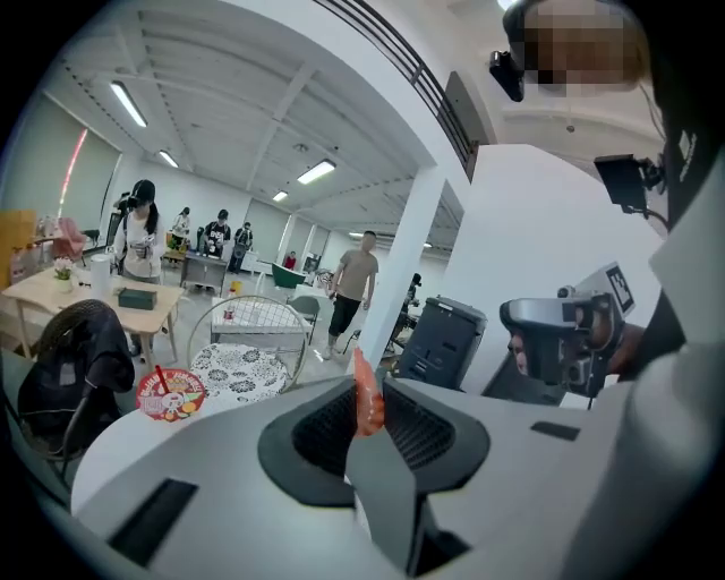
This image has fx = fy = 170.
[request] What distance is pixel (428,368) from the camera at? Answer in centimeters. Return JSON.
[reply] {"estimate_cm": 137.5}
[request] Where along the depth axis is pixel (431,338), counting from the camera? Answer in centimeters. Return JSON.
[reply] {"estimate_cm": 141.8}
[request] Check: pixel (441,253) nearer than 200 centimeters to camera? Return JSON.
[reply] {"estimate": false}
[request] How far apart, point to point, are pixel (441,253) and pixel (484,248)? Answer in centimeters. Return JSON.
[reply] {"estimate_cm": 254.4}
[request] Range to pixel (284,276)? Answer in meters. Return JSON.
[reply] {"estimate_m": 4.655}
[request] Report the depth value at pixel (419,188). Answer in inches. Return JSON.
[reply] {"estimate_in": 59.7}
